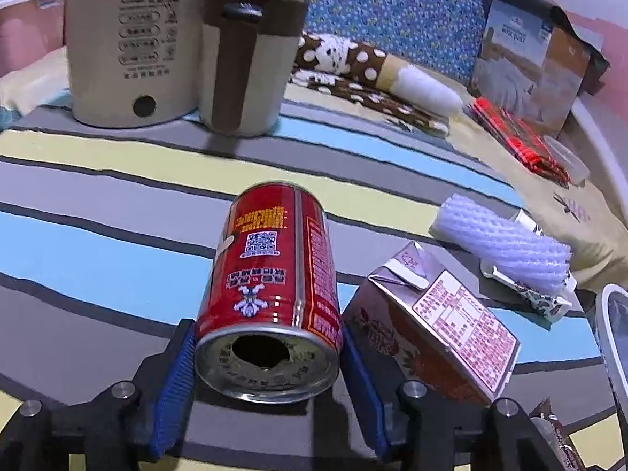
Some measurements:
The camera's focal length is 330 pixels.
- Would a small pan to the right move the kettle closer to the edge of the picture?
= yes
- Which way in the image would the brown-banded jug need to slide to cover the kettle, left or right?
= left
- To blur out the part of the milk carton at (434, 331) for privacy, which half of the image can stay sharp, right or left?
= left
